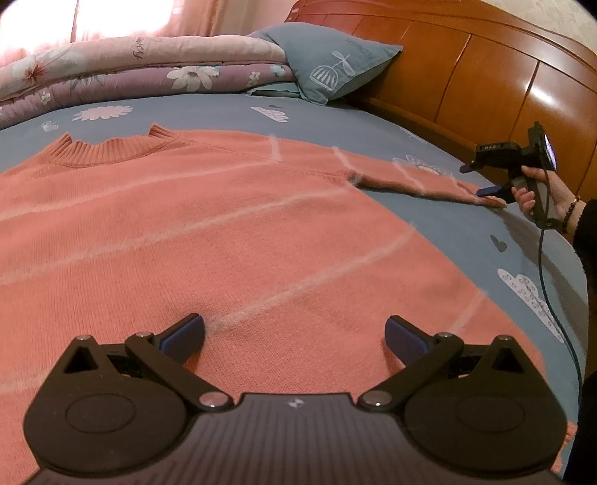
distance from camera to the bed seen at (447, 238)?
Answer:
29.1 cm
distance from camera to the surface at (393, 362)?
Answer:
14.8 cm
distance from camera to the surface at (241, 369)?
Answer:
12.8 cm
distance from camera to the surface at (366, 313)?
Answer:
17.4 cm
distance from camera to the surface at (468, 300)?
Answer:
20.2 cm
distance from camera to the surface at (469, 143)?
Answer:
66.3 cm
